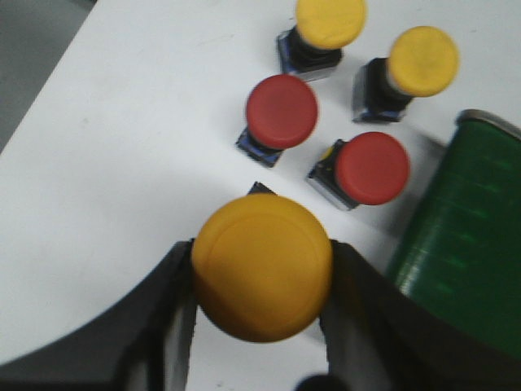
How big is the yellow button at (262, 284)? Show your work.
Real size ≈ 4.1 cm
Endpoints: (262, 194), (262, 341)
Apparent size = 341 - 194 = 147 px
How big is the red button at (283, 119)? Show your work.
Real size ≈ 3.7 cm
Endpoints: (276, 76), (288, 147)
Apparent size = sqrt((288 - 276)^2 + (147 - 76)^2) = 72 px
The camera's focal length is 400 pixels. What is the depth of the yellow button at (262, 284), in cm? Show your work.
Depth = focal length * real size / apparent size = 400 * 4.1 / 147 = 11.2 cm
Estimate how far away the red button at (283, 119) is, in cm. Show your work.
Depth = focal length * real size / apparent size = 400 * 3.7 / 72 = 20.6 cm
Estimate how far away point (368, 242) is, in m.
0.280
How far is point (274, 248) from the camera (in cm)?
11.1
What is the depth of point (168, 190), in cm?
26.9
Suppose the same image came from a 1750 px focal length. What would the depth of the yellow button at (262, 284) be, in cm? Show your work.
Depth = focal length * real size / apparent size = 1750 * 4.1 / 147 = 48.8 cm
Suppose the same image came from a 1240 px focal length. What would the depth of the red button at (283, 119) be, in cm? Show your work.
Depth = focal length * real size / apparent size = 1240 * 3.7 / 72 = 63.7 cm
